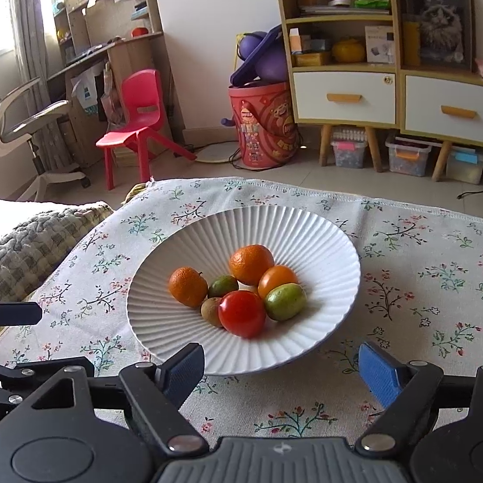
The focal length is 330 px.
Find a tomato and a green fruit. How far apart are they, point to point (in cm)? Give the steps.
Tomato: pixel (242, 313), depth ~ 24.4 cm
Green fruit: pixel (284, 302), depth ~ 25.3 cm
Gap in the image plane ~ 3.3 cm
Depth gap = 25.3 - 24.4 = 0.9 cm
Straight-line distance = sqrt(gap in the image plane**2 + depth gap**2) = sqrt(3.3**2 + 0.9**2) = 3.4 cm
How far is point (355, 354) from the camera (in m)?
0.252
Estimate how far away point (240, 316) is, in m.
0.244
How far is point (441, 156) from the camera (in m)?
1.012
